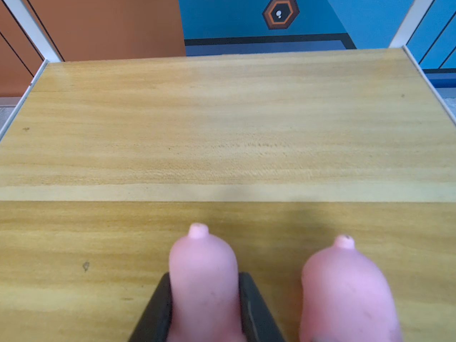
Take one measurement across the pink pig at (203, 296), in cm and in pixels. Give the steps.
Real size ≈ 2.2 cm
Opposite edges: (171, 294), (238, 299)
Size in pixels = √((238 - 171)² + (299 - 294)²) = 67 px
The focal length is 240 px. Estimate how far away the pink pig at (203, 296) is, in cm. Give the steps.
Distance = focal length × real size / size in pixels = 240 × 2.2 / 67 = 7.9 cm
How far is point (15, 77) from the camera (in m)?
0.426
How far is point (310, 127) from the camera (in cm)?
14.9
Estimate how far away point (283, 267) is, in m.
0.108
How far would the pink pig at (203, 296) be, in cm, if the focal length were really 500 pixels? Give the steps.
Distance = focal length × real size / size in pixels = 500 × 2.2 / 67 = 16.4 cm
